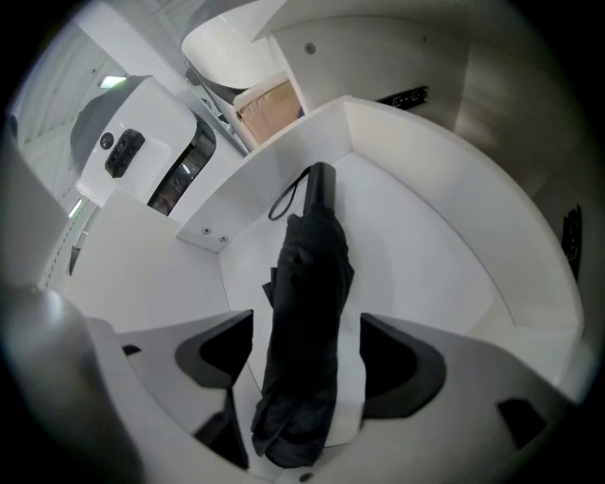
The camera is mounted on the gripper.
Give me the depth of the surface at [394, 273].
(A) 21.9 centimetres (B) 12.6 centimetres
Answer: (B)
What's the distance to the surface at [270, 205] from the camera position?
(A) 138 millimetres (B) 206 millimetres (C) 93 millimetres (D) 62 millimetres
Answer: (B)
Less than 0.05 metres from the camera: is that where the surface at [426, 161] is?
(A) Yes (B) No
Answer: (B)
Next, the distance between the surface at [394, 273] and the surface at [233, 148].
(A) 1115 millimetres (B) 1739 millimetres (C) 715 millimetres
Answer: (C)
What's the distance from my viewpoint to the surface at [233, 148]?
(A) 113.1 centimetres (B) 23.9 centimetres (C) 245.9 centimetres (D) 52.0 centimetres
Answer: (D)
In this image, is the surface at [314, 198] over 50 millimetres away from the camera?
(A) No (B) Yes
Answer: (B)
